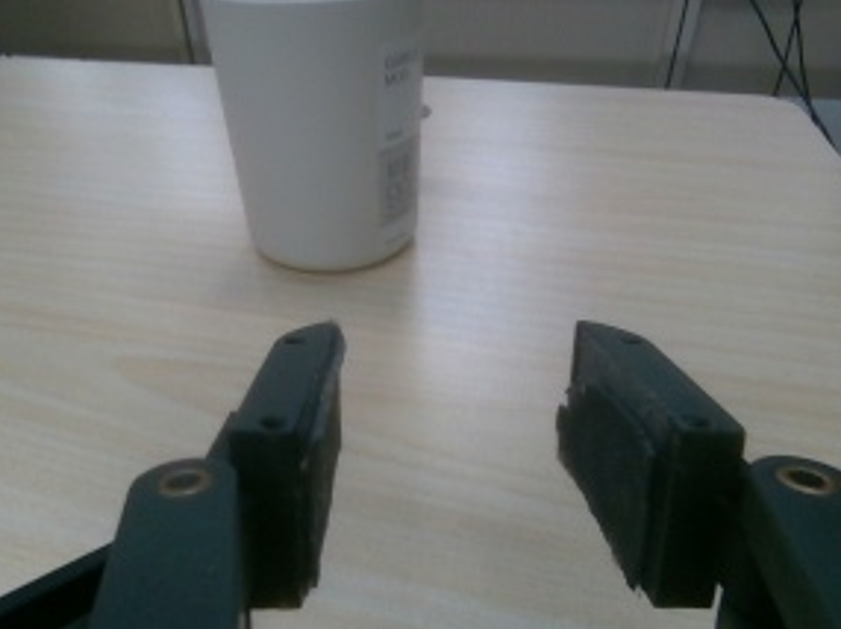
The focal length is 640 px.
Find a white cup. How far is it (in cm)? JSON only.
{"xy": [313, 36], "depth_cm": 19.2}
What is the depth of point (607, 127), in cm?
37.4
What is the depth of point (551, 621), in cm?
13.5
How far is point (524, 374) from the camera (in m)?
0.199
